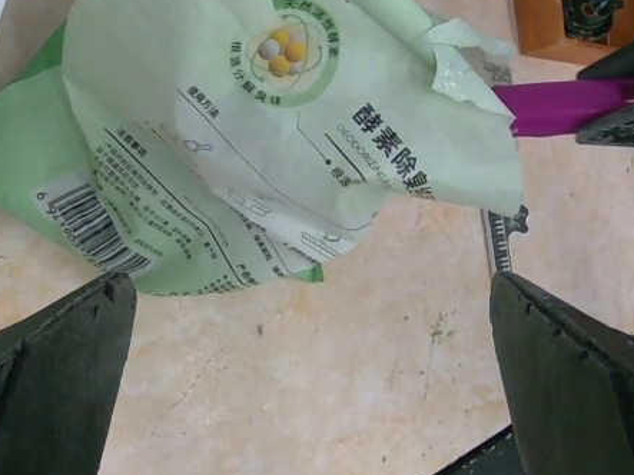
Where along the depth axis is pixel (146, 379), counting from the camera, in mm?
386 mm

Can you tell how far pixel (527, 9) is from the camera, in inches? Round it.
25 in

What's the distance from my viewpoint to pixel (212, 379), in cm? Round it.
41 cm

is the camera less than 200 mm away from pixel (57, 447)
yes

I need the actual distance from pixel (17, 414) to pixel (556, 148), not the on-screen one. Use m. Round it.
0.66 m

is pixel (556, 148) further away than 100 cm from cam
no

